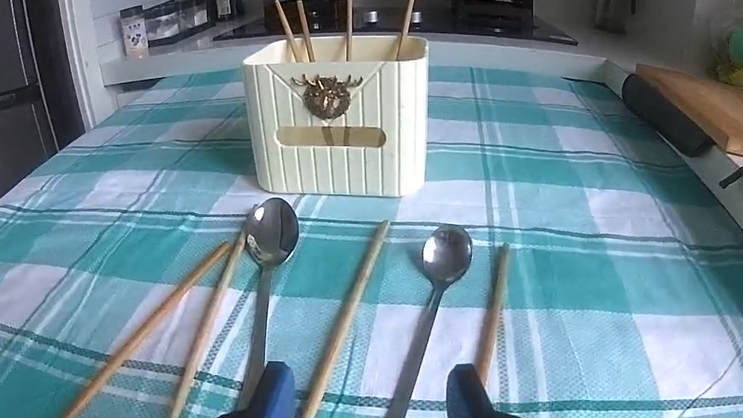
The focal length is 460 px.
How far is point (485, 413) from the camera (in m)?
0.10
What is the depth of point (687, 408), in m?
0.21
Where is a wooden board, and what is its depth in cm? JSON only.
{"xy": [732, 116], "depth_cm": 41.5}
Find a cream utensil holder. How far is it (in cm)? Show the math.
Position in the image: (331, 123)
Edge pixels: (248, 112), (426, 116)
Size in the image = √((426 − 248)² + (116 − 112)²) = 178 px
Actual size ≈ 15.7 cm
Distance from the camera = focal length × actual size / size in the image = 460 × 15.7 / 178 = 40.6 cm
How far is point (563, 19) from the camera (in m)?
1.14
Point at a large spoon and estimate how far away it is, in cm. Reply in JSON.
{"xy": [448, 248], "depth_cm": 32.3}
